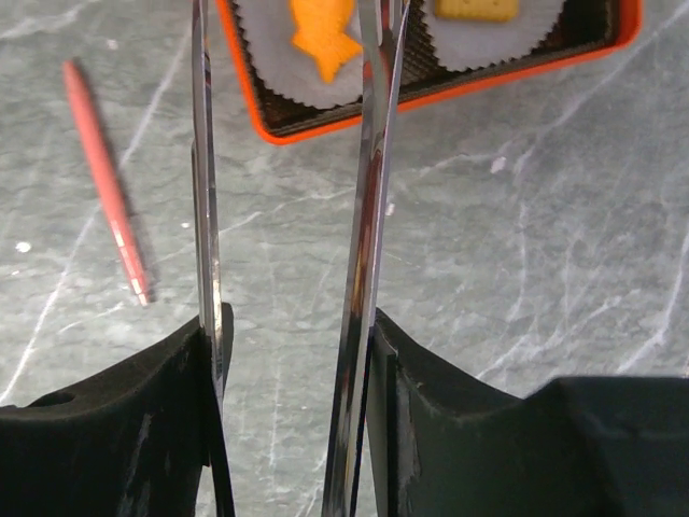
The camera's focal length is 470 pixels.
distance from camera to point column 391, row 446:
9 centimetres.
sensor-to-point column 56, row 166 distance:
26 centimetres.
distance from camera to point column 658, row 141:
32 centimetres.
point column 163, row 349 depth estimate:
10 centimetres.
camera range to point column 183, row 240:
29 centimetres.
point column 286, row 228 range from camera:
30 centimetres.
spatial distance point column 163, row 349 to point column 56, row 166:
22 centimetres.
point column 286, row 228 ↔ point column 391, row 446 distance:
22 centimetres.
